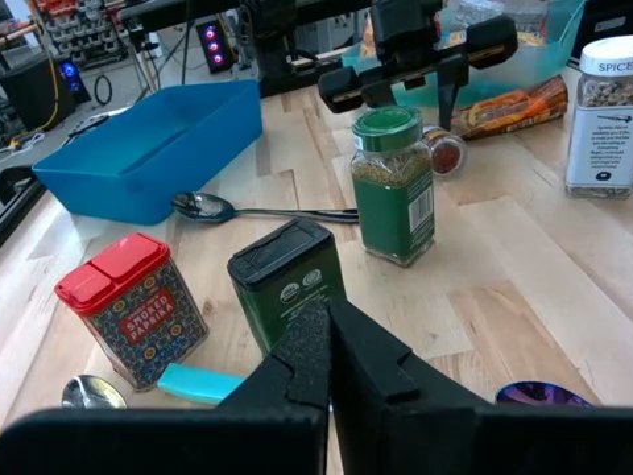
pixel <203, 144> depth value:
48 cm
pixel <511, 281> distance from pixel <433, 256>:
6 cm
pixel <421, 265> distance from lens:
32 cm
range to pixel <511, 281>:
30 cm
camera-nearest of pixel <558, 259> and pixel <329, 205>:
pixel <558, 259>
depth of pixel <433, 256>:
33 cm
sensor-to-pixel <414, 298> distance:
30 cm
